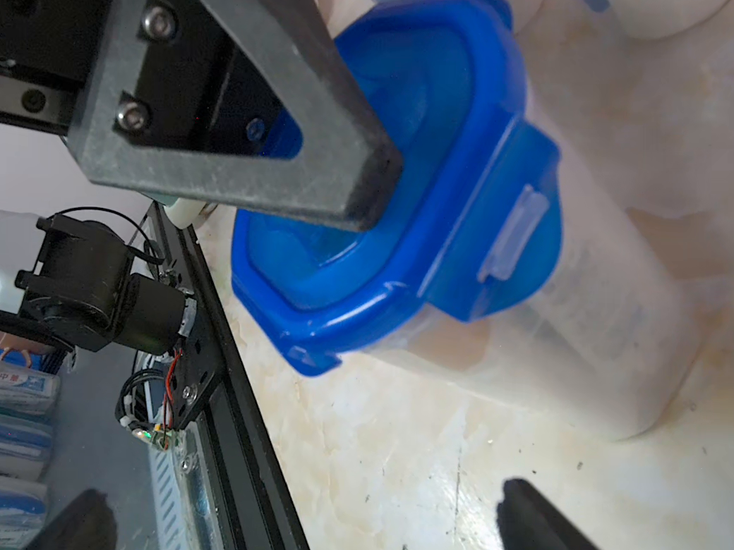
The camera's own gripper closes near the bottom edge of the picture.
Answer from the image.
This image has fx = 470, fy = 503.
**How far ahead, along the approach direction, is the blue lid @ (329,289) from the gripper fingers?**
0.9 in

